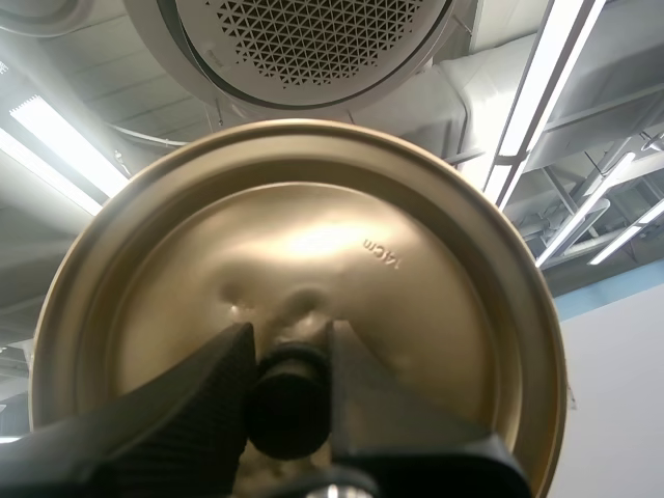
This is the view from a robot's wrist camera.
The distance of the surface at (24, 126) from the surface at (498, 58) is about 2.2 metres.
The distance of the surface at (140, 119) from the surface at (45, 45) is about 0.5 metres.
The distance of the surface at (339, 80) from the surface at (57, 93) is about 1.3 metres.
